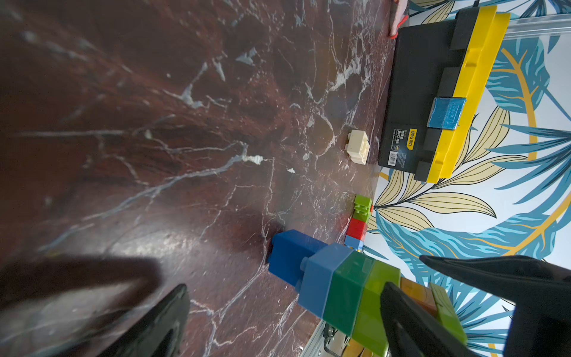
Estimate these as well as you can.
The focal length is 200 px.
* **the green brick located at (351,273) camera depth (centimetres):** 13.2
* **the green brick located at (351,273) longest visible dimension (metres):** 0.053
